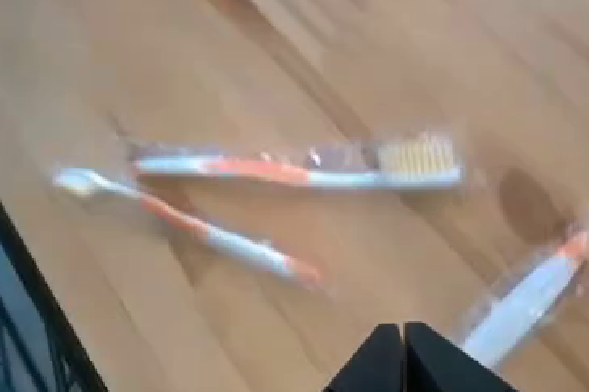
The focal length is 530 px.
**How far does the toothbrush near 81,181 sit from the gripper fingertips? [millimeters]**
approx 256 mm

